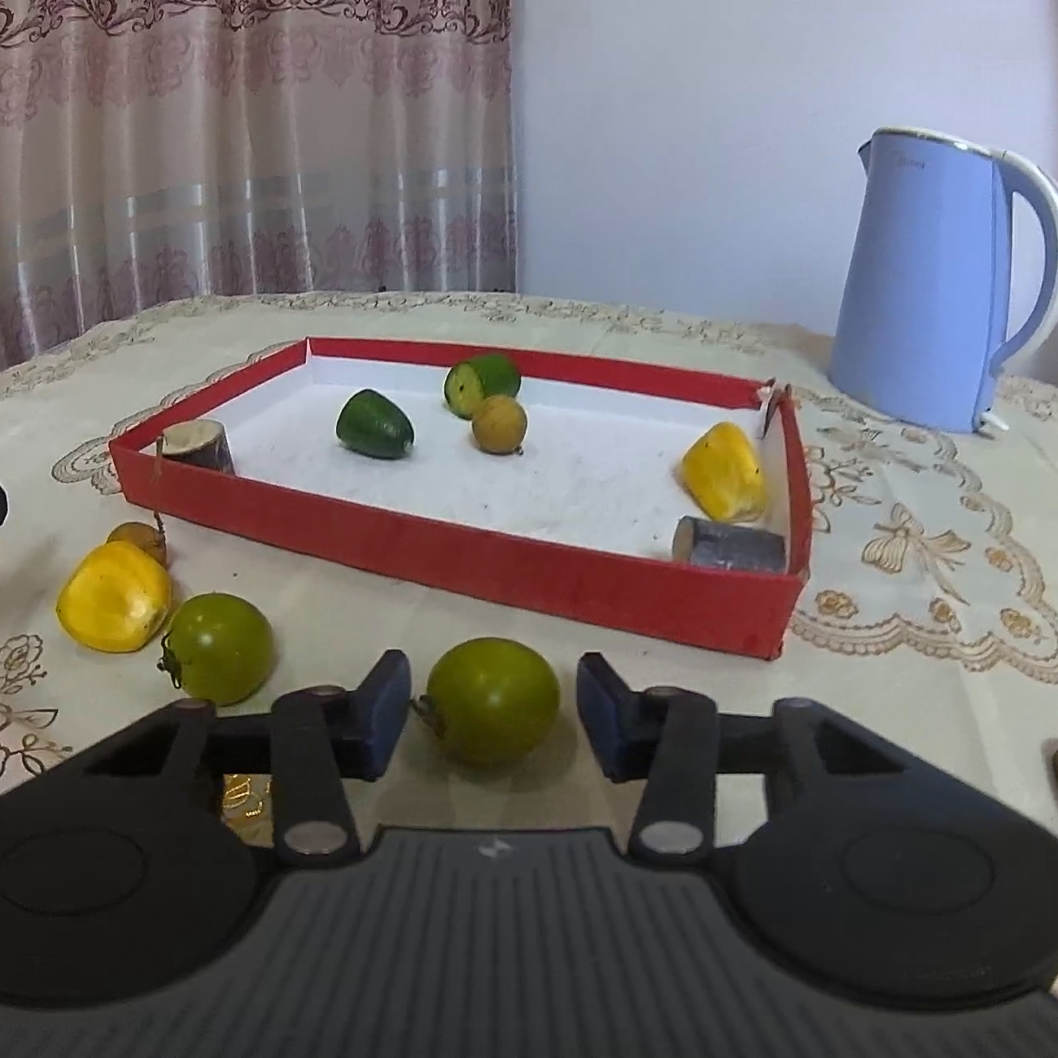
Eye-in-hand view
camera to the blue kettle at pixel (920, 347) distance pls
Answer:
36.0 centimetres.
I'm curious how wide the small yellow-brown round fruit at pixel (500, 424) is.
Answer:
2.8 centimetres.
